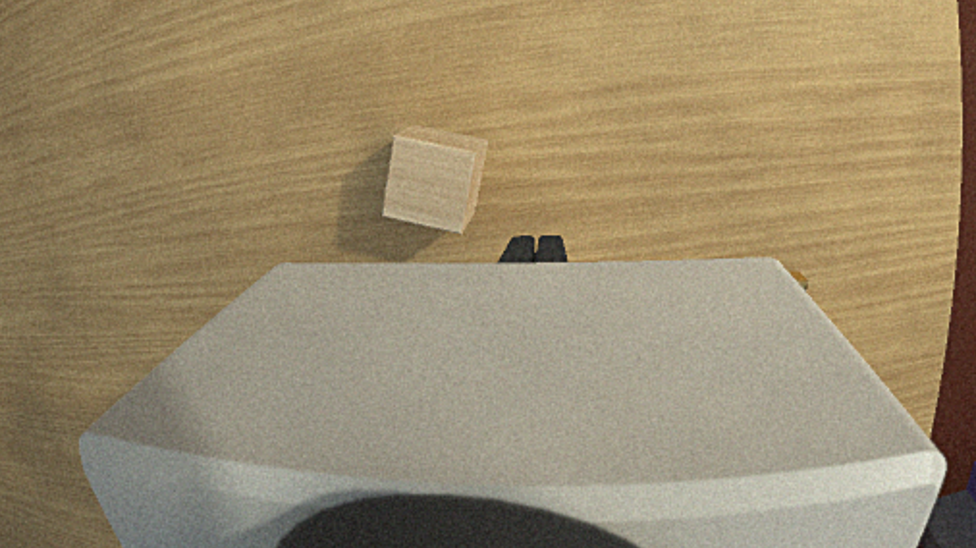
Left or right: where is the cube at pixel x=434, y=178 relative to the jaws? Left.
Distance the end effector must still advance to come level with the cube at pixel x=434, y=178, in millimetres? 49mm.
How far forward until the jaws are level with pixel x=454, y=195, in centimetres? 4.9cm.
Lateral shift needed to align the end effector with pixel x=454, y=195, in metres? Left by 0.030m.
